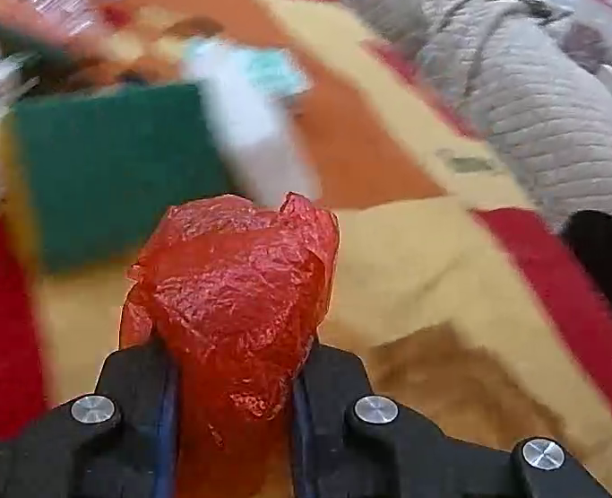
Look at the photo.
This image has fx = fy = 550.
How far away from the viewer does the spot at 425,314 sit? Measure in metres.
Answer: 0.267 metres.
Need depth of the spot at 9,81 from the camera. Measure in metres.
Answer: 0.262 metres.
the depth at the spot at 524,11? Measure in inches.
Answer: 55.2 inches.
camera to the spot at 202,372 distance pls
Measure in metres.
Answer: 0.090 metres.
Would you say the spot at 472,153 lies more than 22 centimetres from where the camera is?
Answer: Yes.
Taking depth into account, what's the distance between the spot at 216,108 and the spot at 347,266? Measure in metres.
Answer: 0.101 metres.
